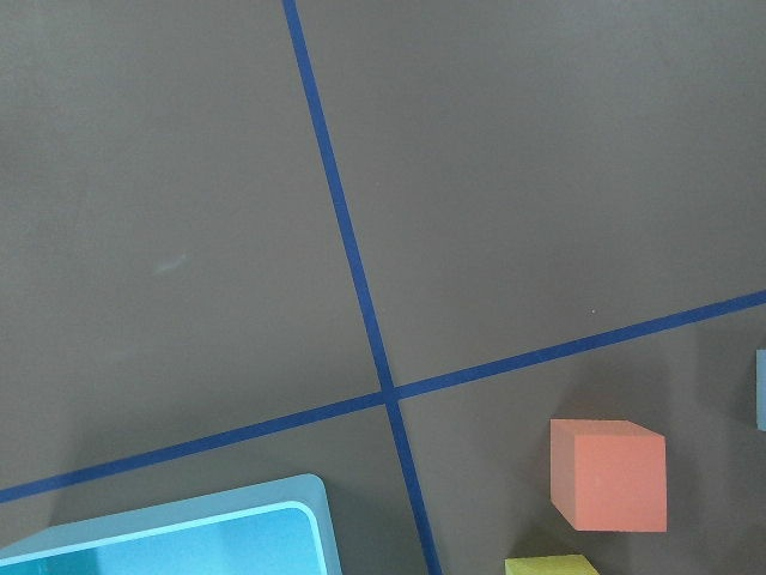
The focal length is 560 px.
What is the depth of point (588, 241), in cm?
44.1
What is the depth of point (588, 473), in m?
0.369
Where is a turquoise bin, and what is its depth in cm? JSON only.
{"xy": [267, 527], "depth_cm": 42.6}
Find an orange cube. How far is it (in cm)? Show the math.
Location: (607, 464)
Edge pixels: (551, 475), (666, 475)
Span in pixels = 666 - 551 = 115 px
True span: about 7.8 cm
Depth = focal length * true span / span in pixels = 560 * 7.8 / 115 = 38.0 cm
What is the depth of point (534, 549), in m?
0.426
